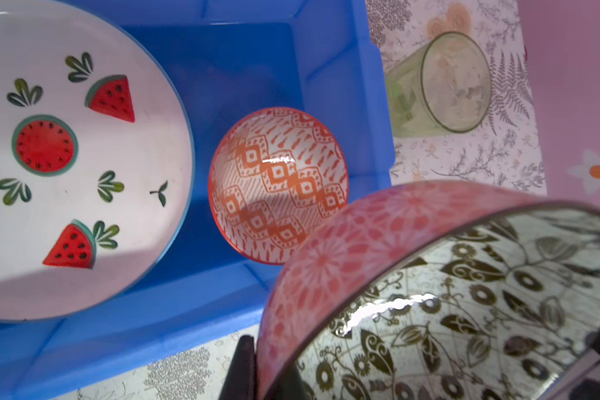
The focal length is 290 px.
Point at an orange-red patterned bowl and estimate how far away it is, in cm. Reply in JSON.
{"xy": [277, 182], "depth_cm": 27.8}
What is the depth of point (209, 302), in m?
0.21
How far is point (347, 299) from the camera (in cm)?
6.2
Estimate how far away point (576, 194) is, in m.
0.45
